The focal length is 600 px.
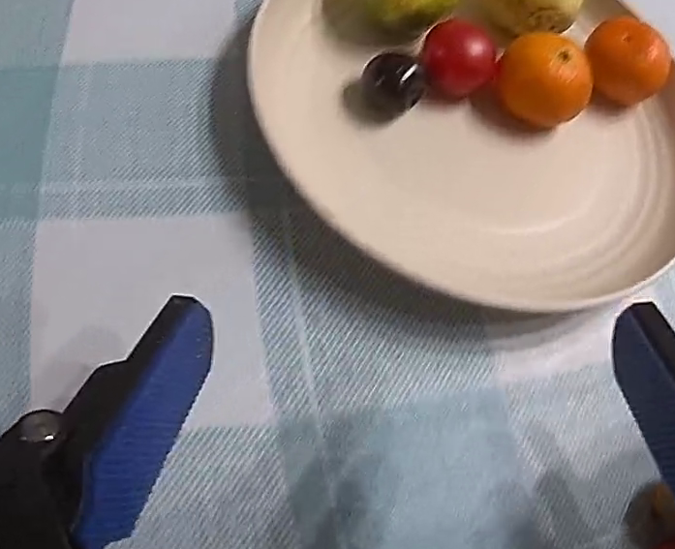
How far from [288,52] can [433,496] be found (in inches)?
6.74

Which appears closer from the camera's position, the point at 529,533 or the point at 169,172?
the point at 529,533

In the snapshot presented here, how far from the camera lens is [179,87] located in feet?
0.73

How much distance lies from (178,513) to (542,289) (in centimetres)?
14.0

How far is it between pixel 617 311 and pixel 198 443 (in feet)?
0.51

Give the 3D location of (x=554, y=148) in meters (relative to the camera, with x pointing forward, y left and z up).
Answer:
(0.233, -0.090, 0.051)

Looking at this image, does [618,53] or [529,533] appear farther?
[618,53]

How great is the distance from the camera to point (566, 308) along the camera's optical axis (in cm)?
17.5

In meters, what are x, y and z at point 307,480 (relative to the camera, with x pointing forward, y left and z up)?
(0.174, 0.010, -0.063)

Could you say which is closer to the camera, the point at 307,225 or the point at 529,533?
the point at 529,533

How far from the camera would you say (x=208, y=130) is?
0.716 feet

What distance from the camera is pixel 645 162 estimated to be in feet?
0.77

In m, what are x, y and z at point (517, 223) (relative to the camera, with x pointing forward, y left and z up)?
(0.217, -0.067, 0.018)

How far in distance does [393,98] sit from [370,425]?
11.8cm

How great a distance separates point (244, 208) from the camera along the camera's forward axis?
208mm

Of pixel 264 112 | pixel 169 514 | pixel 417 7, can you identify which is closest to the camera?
pixel 169 514

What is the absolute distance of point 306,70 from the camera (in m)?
0.23

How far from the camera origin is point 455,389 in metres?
0.19

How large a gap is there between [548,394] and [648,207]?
93 millimetres

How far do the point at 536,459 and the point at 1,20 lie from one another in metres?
0.28

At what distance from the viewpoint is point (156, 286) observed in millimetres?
192

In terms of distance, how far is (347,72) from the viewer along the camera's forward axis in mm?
233

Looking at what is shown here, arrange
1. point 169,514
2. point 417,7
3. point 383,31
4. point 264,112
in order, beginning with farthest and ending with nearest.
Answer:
1. point 383,31
2. point 417,7
3. point 264,112
4. point 169,514
